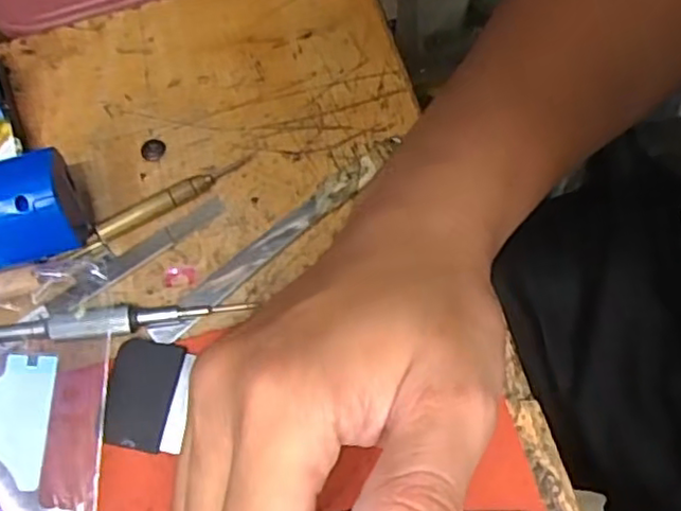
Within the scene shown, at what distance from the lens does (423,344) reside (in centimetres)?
18.1

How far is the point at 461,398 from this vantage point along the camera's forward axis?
17.5 cm

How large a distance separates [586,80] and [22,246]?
0.213 metres

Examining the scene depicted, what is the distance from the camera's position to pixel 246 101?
0.305 meters

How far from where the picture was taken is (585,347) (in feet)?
1.412

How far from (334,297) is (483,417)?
0.167ft

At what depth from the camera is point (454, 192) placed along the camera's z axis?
0.224 metres

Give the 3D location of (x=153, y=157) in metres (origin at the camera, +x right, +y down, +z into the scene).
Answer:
(-0.082, -0.043, 0.297)

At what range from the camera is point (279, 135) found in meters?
0.299

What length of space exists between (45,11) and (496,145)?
26.5cm

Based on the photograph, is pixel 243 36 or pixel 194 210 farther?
pixel 243 36

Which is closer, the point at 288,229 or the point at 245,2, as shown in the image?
the point at 288,229

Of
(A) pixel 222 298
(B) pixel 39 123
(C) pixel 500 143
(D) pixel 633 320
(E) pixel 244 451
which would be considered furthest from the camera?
(D) pixel 633 320

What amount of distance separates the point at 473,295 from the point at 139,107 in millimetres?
183

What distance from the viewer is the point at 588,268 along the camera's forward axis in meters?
0.450

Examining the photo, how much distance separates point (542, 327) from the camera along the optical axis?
44.3 cm

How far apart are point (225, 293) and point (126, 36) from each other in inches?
5.49

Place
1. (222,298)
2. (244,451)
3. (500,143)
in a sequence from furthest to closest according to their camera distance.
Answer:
(222,298) > (500,143) > (244,451)

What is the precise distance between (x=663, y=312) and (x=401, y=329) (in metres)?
0.298

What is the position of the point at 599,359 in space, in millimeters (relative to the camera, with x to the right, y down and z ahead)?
(157, 63, 424)

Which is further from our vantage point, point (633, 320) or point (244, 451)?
point (633, 320)

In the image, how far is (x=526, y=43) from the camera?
26.5 centimetres

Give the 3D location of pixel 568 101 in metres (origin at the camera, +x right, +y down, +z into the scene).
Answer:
(0.082, -0.055, 0.251)
